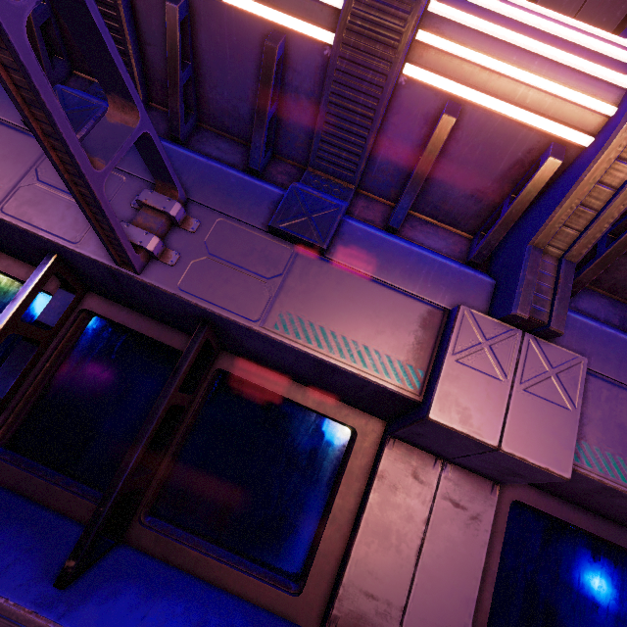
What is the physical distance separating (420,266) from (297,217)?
92 cm

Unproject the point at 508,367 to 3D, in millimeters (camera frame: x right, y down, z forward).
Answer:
(1194, 332, 1915)

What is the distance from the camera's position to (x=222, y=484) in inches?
92.5

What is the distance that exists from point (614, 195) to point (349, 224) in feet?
5.03

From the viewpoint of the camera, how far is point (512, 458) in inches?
70.9

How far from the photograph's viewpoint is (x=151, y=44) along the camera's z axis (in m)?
2.24

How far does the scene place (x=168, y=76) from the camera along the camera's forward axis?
2178 mm

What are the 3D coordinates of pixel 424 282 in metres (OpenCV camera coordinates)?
(0.77, -0.21, 2.16)

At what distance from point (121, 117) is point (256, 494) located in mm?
2499

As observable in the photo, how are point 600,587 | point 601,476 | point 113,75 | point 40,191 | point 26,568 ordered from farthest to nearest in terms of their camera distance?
point 600,587 → point 40,191 → point 601,476 → point 26,568 → point 113,75

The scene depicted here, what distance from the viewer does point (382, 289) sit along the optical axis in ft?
7.00

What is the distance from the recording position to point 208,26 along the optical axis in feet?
6.70

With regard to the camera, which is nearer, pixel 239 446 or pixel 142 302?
pixel 142 302

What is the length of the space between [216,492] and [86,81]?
3.45 meters

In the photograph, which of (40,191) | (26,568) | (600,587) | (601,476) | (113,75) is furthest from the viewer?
(600,587)

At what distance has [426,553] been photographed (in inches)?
81.9

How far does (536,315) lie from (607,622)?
96.6 inches

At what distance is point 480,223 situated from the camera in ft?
7.84

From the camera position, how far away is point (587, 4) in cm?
329

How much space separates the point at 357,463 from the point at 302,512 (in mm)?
558

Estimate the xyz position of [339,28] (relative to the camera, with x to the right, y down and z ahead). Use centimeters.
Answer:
(15, -160, 176)

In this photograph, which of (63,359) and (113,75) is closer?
(113,75)
